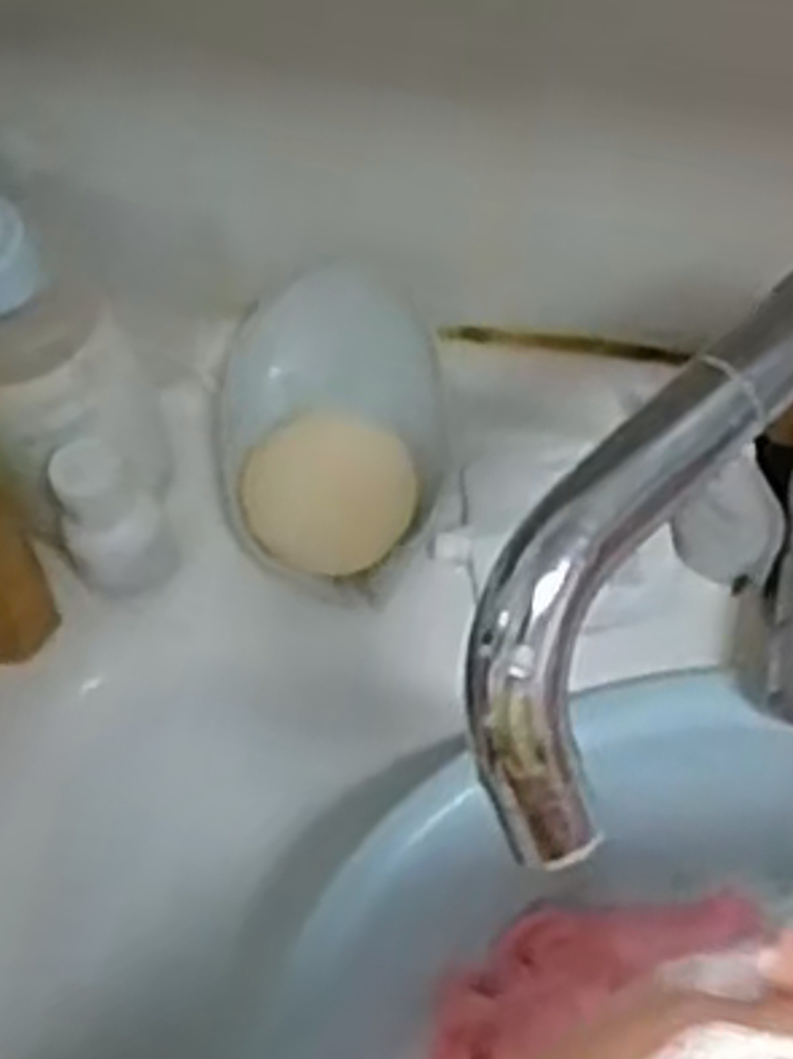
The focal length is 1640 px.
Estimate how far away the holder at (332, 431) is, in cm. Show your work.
Opposite edges: (338, 262), (340, 598)
Actual size ≈ 12.3 cm
Apparent size = √((340 - 338)² + (598 - 262)²) = 336 px
Depth = focal length × actual size / apparent size = 1640 × 12.3 / 336 = 60.0 cm
